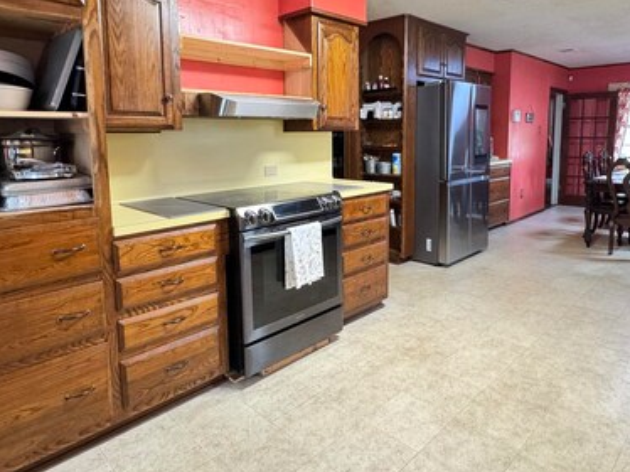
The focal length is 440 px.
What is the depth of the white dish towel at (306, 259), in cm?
249.4
